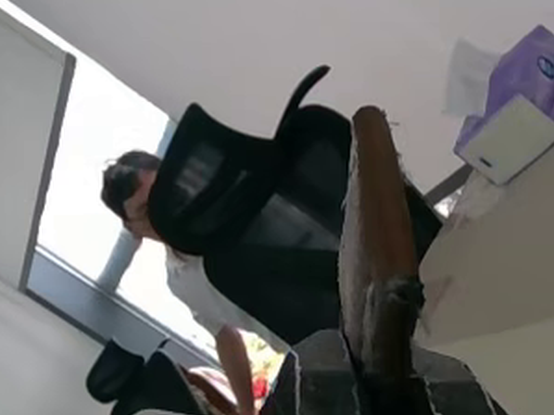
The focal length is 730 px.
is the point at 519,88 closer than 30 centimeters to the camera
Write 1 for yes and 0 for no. 0
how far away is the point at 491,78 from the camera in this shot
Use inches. 27.9 inches
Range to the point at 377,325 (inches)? 2.9 inches
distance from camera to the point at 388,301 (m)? 0.070 meters
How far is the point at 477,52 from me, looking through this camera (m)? 0.736 meters
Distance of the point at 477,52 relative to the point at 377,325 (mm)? 711 millimeters
